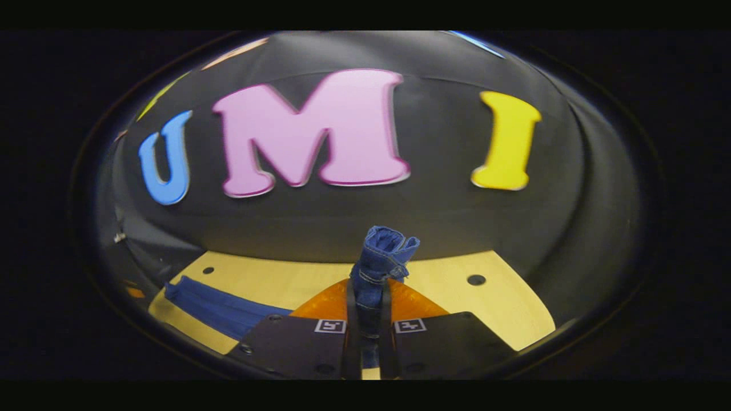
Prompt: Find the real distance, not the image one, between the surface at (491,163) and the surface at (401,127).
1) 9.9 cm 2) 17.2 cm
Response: 2)

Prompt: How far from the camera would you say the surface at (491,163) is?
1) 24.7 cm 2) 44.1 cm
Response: 1)

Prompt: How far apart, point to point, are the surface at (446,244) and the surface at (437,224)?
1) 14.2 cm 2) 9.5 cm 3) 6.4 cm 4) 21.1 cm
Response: 3)

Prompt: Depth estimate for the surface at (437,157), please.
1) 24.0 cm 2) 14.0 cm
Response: 1)

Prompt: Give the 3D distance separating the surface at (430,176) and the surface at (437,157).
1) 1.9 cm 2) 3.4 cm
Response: 2)

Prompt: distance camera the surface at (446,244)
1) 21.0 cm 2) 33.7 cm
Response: 2)

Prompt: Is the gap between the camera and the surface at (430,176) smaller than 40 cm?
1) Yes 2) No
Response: 1)

